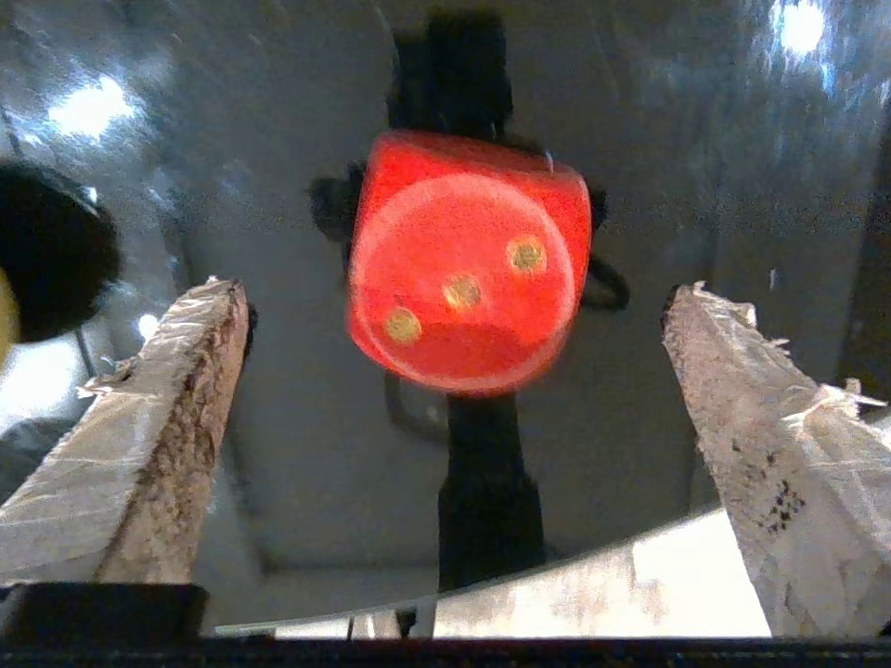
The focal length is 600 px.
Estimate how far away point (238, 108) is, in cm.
16.1
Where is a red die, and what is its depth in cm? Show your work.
Location: (474, 214)
Endpoints: (354, 247), (582, 288)
Size in the image = sqrt((582 - 354)**2 + (288 - 247)**2) = 232 px
True size ~ 5.2 cm
Depth = focal length * true size / size in the image = 600 * 5.2 / 232 = 13.4 cm
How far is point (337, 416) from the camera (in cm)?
19.5
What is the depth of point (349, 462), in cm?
20.1
